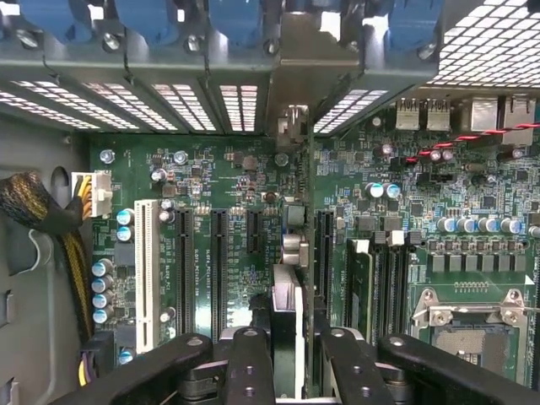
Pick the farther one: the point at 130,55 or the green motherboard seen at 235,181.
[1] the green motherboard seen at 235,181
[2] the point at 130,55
[1]
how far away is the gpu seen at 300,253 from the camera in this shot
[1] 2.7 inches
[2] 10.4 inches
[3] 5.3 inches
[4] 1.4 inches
[3]
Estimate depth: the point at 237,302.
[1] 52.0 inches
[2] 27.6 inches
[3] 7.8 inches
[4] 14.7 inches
[3]
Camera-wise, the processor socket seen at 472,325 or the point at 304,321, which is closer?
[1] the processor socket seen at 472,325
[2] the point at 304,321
[2]
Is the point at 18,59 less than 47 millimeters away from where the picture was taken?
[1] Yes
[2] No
[2]
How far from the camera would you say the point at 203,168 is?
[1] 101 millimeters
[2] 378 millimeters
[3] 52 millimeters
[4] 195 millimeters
[4]
